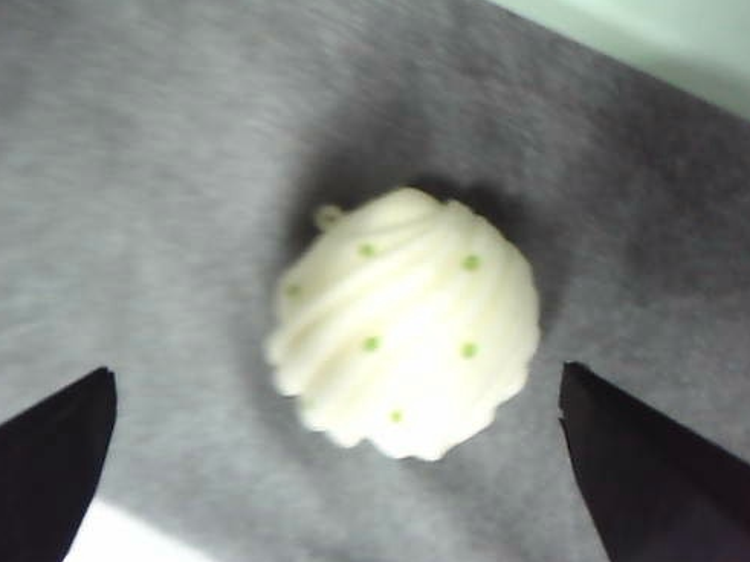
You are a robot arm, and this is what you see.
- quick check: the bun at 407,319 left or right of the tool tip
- right
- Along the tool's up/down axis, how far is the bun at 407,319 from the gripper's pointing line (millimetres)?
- up: 6 mm
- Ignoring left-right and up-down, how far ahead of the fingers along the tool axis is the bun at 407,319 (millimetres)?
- 15 mm
